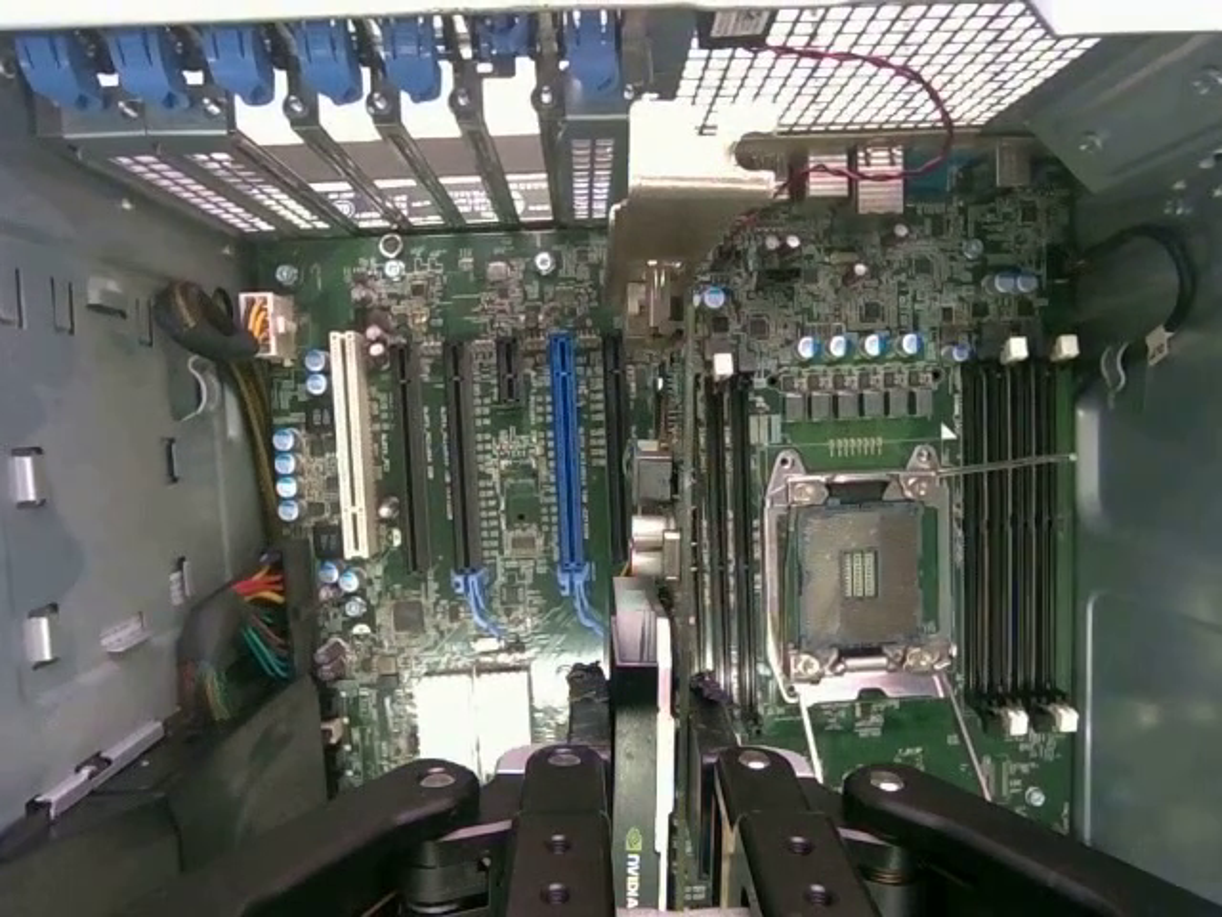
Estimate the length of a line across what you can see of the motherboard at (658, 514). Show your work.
Actual span: about 31.8 cm
Edge pixels: (283, 528), (1071, 499)
Span in the image = sqrt((1071 - 283)^2 + (528 - 499)^2) = 789 px
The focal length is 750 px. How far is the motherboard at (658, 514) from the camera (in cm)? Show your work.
Depth = focal length * actual span / span in the image = 750 * 31.8 / 789 = 30.2 cm
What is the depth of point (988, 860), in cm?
8.5
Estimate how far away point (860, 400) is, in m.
0.297
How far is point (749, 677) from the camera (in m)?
0.303
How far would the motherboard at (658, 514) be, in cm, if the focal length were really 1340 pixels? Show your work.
Depth = focal length * actual span / span in the image = 1340 * 31.8 / 789 = 54.0 cm
